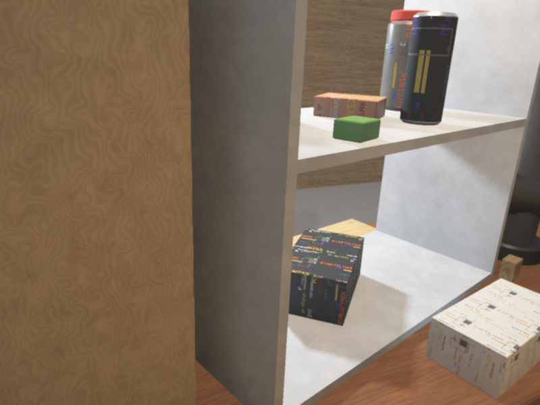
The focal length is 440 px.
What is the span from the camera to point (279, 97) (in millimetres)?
343

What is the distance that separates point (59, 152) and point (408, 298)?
540 mm

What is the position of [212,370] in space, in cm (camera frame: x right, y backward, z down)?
(-6.6, -51.0, 19.4)

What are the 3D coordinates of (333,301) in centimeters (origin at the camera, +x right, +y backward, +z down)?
(8.4, -58.9, 13.2)

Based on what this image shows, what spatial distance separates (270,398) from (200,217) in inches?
7.67

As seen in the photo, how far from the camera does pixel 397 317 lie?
0.622m

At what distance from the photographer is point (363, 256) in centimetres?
80.7

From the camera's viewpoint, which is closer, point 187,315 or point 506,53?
point 187,315

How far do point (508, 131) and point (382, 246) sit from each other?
296mm

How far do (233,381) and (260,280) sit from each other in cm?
14.4

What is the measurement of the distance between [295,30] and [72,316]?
0.917 ft

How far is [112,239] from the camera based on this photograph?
34.8cm

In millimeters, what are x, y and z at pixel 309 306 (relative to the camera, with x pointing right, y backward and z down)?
(54, -604, 142)

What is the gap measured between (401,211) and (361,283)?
0.752 ft

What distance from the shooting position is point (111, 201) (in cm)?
33.9

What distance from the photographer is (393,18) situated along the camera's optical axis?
0.670 m

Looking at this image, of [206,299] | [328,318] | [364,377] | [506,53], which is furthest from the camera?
[506,53]

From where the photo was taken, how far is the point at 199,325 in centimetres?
51.4

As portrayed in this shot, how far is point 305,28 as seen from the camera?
1.067ft

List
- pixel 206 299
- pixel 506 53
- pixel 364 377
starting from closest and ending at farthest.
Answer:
1. pixel 206 299
2. pixel 364 377
3. pixel 506 53

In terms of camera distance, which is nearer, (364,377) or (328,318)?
(364,377)

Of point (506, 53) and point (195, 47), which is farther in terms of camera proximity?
point (506, 53)

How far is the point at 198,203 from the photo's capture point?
18.29 inches
